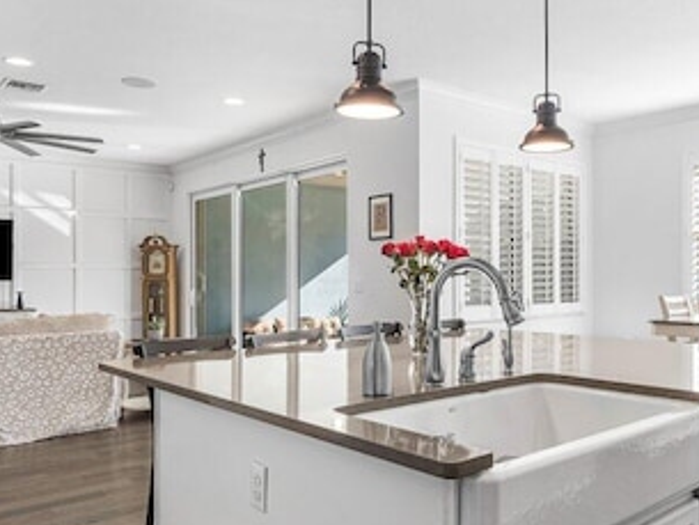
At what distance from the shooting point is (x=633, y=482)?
53.1 inches

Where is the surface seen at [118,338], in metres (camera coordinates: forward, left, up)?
(5.33, 1.70, -0.58)

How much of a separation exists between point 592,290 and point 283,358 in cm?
475

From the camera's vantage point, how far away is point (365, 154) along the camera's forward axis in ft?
18.2

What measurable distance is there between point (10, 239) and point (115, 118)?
2.62 metres

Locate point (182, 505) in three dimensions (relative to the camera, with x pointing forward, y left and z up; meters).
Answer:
(2.00, 0.47, -0.70)

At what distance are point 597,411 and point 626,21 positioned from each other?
284 cm

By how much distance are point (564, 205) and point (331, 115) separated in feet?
7.46

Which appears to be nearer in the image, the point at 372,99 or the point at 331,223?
the point at 372,99

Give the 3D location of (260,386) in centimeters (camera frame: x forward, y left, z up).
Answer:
(181, 22, -33)

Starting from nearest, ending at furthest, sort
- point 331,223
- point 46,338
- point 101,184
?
point 46,338 → point 331,223 → point 101,184

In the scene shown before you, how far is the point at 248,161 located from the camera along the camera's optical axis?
7493 mm

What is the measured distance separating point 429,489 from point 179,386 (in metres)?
0.92

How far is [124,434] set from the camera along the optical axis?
5.18 meters

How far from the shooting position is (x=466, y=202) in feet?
17.4

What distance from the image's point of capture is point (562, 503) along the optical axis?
119 centimetres

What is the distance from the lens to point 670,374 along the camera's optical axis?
1.89 meters

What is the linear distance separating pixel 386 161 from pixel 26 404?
3.10 meters

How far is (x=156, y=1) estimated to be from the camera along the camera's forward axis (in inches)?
152

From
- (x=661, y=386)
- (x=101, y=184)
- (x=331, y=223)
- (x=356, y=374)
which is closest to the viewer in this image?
(x=661, y=386)

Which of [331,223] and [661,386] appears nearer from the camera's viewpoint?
[661,386]

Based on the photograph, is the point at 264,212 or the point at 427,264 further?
the point at 264,212

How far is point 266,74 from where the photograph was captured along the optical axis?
5.09 metres
